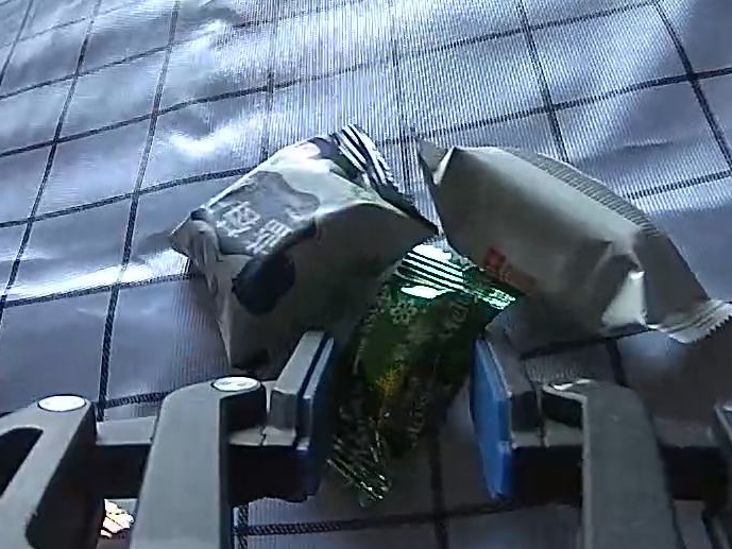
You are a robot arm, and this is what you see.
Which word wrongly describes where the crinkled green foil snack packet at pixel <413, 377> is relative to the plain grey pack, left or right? right
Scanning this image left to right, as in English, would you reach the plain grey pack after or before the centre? after
